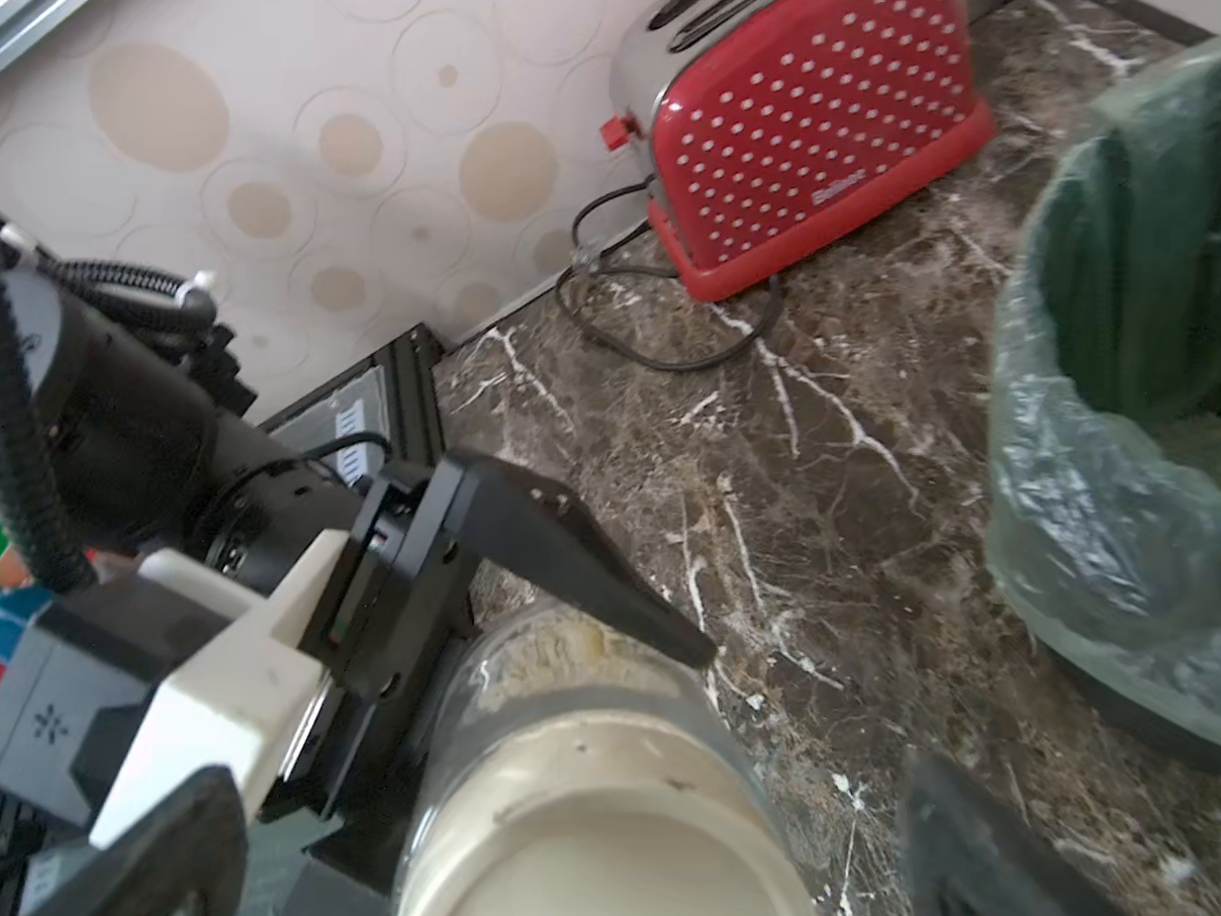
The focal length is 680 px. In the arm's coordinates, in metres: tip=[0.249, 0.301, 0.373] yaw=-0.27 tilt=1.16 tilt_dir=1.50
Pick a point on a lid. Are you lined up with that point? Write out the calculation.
Lid: at (612, 901)
Where the gripper would land, going straight down: (640, 827)
Offset right in the image ≈ -0.008 m
Offset up in the image ≈ -0.009 m
Image right, in the arm's axes = (cos(yaw), sin(yaw)) = (cos(-0.27), sin(-0.27)) = (0.964, -0.267)
Image up, in the arm's axes = (-sin(yaw), cos(yaw)) = (0.267, 0.964)
Move = offset right * image right + offset up * image up = -0.008 * (0.964, -0.267) + (-0.009) * (0.267, 0.964) = (-0.010, -0.007) m
New position = tip + move = (0.249, 0.301) + (-0.010, -0.007) = (0.239, 0.294) m
Length of the move = sqrt((-0.010)^2 + (-0.007)^2) = 0.012 m
Lined up (within 0.02 m)? 0.012 < 0.02, so yes
